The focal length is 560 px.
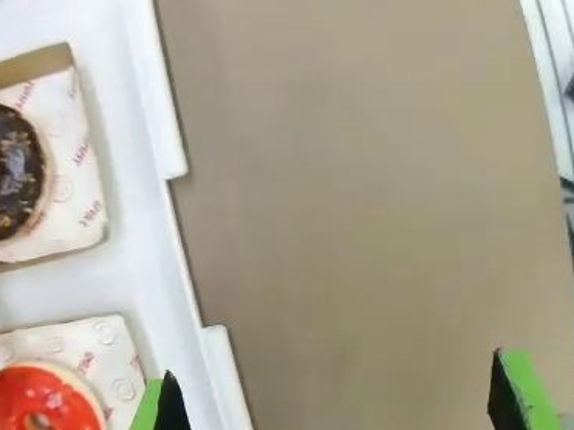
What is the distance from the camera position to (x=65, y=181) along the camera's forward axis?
1.174ft

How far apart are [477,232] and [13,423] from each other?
34.8 cm

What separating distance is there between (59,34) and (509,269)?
13.88 inches

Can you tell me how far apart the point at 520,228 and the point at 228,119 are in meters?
0.215

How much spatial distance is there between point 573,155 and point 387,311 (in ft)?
0.933

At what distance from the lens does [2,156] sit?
12.96 inches

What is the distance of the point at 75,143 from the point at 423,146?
0.763 feet

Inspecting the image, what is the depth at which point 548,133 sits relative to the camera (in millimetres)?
365

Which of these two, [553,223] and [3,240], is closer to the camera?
[3,240]

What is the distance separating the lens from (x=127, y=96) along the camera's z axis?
353 millimetres

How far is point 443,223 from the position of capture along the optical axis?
0.370 meters

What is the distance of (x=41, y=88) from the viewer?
353mm

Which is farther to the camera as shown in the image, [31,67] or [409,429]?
[409,429]

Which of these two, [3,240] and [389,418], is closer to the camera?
[3,240]

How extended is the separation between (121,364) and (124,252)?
78 millimetres

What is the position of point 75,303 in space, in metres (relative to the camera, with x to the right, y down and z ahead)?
(-0.146, 0.061, 0.366)

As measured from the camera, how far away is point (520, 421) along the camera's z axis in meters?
0.104

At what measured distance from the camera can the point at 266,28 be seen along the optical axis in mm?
357

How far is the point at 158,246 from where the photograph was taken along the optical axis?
1.182 feet

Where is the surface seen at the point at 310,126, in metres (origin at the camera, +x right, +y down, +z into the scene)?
(0.015, -0.058, 0.363)

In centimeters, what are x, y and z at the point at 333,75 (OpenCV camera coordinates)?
(3.0, -9.2, 36.1)
